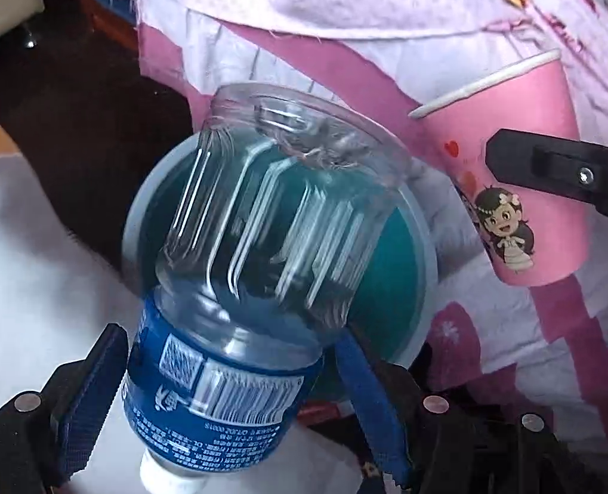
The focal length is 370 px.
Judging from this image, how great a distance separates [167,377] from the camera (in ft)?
0.30

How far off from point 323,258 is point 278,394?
40 mm

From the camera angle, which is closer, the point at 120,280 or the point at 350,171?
the point at 350,171

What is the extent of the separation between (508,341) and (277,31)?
42.6 cm

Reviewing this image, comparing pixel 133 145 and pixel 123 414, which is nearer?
pixel 123 414

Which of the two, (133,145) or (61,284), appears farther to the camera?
(133,145)

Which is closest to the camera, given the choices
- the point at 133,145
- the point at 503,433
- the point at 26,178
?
the point at 503,433

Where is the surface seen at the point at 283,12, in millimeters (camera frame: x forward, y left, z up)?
(295, 10, 219)

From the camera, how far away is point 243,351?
0.09 metres

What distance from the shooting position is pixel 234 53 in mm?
382

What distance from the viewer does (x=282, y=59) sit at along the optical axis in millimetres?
357

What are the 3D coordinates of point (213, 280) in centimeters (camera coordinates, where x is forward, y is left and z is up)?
(9.4, 2.4, -0.9)

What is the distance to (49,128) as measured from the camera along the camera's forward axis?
71.6cm

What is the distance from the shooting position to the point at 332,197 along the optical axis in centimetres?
9.6

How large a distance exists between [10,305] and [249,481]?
151 mm

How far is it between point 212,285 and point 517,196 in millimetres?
113

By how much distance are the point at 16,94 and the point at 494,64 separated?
3.554ft

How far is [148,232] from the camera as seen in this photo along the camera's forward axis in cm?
23.6

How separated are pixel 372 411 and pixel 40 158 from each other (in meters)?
0.91

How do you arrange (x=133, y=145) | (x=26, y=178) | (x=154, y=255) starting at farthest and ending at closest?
(x=133, y=145) → (x=154, y=255) → (x=26, y=178)

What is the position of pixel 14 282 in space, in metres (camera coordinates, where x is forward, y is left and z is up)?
(0.145, 0.147, -0.020)

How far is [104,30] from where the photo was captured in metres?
0.61

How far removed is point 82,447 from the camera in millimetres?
65
